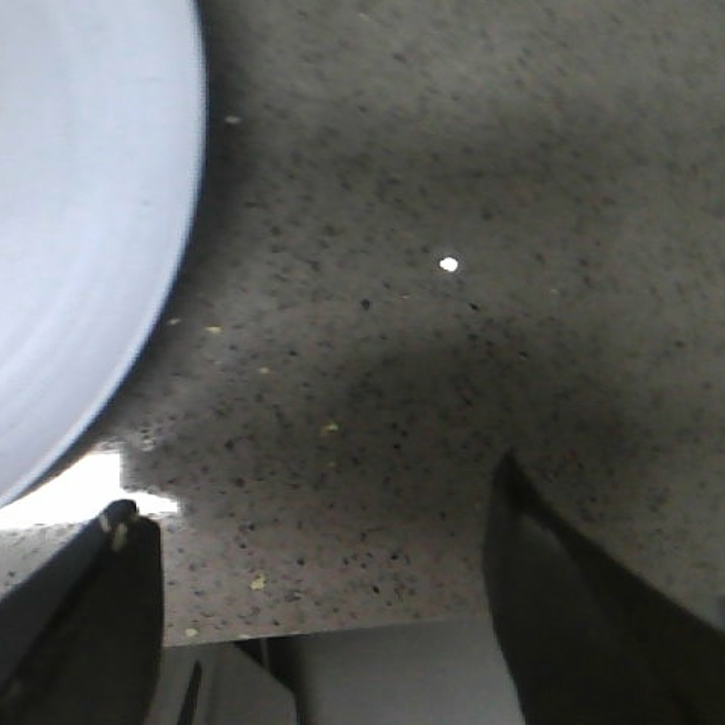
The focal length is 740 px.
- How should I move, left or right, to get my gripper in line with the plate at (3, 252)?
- The answer is left.
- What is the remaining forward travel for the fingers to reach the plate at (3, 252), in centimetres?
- About 10.4 centimetres, forward only.
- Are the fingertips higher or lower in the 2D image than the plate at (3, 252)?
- In the 2D image, the fingertips appear lower than the plate at (3, 252).
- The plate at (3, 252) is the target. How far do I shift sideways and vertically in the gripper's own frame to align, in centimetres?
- It's 8.7 centimetres left and 2.2 centimetres up.
